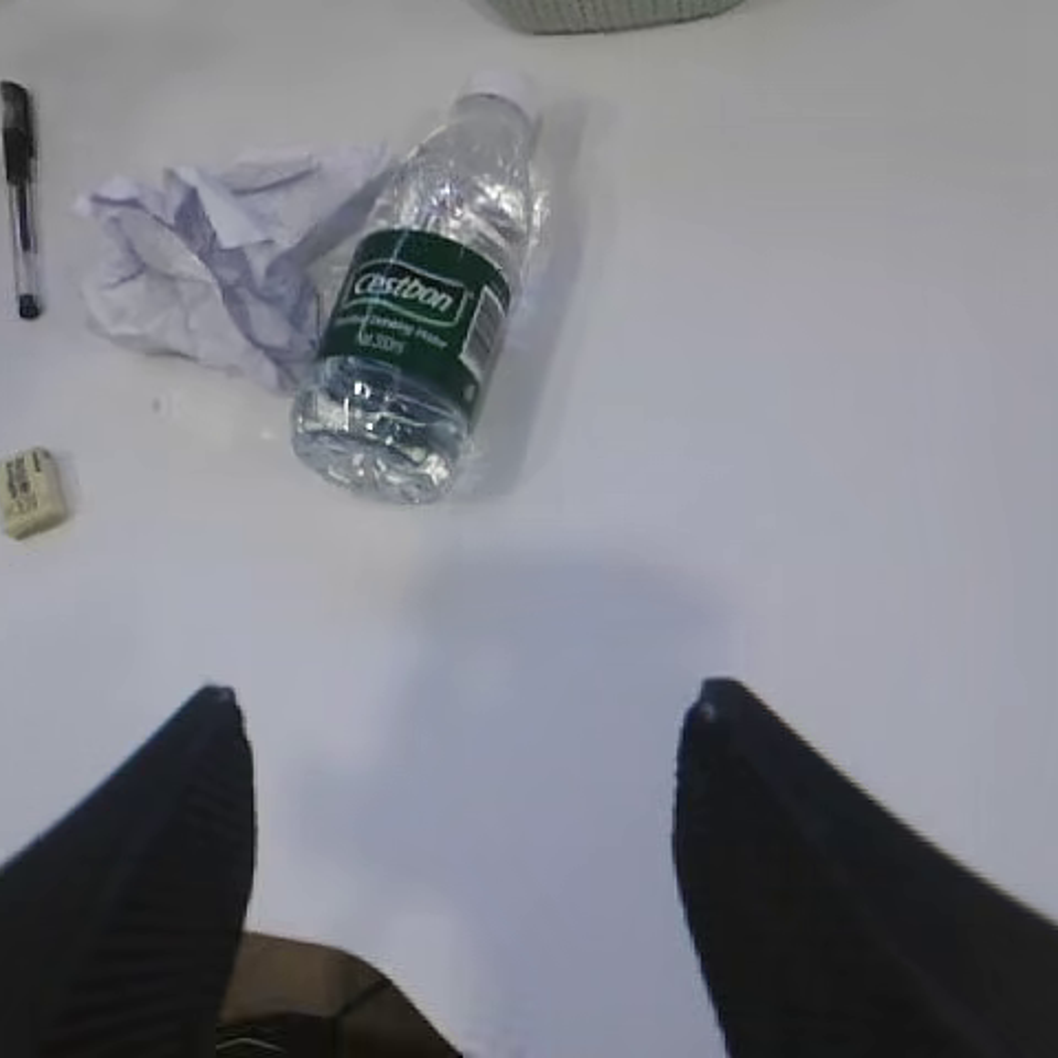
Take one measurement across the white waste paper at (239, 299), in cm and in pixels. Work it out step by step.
Real size ≈ 7.6 cm
Endpoints: (232, 165), (244, 374)
Size in the image = √((244 − 232)² + (374 − 165)²) = 209 px
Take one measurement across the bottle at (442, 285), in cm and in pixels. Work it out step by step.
Real size ≈ 5.6 cm
Endpoints: (358, 251), (505, 312)
Size in the image = √((505 − 358)² + (312 − 251)²) = 159 px
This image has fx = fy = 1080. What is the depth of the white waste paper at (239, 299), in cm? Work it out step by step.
Depth = focal length × real size ÷ size in the image = 1080 × 7.6 ÷ 209 = 39.3 cm
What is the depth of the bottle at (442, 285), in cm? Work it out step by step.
Depth = focal length × real size ÷ size in the image = 1080 × 5.6 ÷ 159 = 38.0 cm
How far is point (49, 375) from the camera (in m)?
0.464
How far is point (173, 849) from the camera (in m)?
0.090
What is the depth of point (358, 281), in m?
0.375
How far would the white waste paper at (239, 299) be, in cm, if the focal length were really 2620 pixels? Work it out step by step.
Depth = focal length × real size ÷ size in the image = 2620 × 7.6 ÷ 209 = 95.3 cm
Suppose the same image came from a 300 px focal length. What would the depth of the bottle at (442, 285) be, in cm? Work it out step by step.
Depth = focal length × real size ÷ size in the image = 300 × 5.6 ÷ 159 = 10.6 cm
